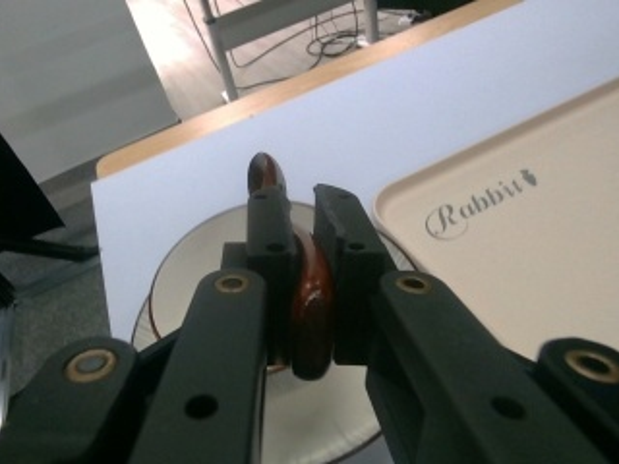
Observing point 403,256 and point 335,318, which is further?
point 403,256

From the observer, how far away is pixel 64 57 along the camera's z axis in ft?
4.90

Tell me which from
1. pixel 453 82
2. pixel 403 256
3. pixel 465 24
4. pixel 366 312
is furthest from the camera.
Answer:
pixel 465 24

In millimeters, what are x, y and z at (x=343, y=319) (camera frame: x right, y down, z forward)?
(7, 19, 90)

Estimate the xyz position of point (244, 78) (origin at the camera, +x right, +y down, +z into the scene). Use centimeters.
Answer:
(-36.5, -86.1, 232.5)

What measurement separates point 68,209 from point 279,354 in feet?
5.97

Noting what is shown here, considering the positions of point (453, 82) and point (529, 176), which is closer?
point (529, 176)

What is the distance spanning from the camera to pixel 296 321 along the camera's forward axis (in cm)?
8.7

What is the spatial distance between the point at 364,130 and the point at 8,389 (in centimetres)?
118.5

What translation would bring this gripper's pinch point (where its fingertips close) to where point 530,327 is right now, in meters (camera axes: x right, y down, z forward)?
(0.132, 0.060, 0.146)

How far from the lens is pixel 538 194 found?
33.0 cm

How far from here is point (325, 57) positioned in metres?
2.32

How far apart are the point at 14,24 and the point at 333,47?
159.1 cm

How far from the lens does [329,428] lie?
0.719ft

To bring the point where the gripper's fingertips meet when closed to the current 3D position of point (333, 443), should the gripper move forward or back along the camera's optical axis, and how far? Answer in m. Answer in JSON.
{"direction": "forward", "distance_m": 0.105}

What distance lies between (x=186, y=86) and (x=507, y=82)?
87.52 inches

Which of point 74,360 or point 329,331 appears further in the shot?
point 329,331

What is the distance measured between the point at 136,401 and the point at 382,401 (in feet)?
0.15

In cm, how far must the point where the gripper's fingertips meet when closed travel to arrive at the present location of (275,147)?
34.9

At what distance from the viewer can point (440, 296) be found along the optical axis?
7.7cm

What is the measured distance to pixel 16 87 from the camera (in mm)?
1471

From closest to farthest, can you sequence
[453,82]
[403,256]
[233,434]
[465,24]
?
[233,434]
[403,256]
[453,82]
[465,24]

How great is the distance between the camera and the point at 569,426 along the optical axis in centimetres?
5.2

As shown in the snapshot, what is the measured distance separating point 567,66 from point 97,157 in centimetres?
178.2

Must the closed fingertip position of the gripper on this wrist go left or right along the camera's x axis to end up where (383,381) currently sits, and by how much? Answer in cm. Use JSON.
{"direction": "right", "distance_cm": 1.9}

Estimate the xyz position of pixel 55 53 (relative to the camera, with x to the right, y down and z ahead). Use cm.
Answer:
(-94.7, -66.8, 147.5)

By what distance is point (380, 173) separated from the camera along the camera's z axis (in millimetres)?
384
